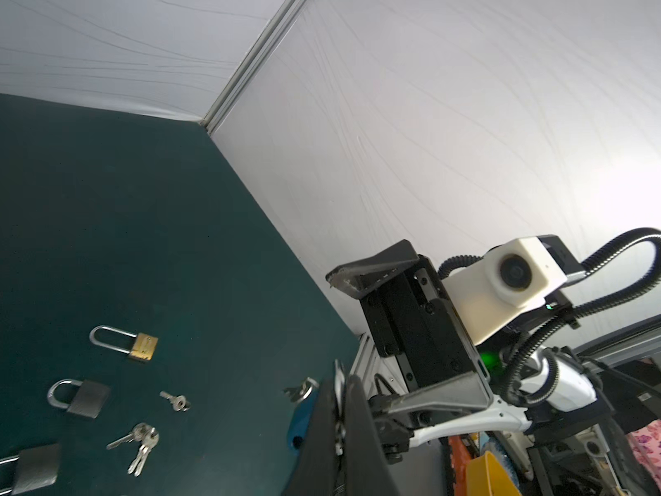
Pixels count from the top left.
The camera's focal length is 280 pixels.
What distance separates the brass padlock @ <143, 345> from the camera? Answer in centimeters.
The depth is 37.5 centimeters.
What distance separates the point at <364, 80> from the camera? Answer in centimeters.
The depth is 64.9 centimeters.
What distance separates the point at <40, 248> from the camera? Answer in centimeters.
The depth is 35.7 centimeters.
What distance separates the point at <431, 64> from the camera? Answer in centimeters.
The depth is 59.3 centimeters.
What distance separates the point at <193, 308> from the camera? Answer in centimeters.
The depth is 46.7 centimeters.
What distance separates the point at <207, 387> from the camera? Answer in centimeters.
The depth is 41.8 centimeters.
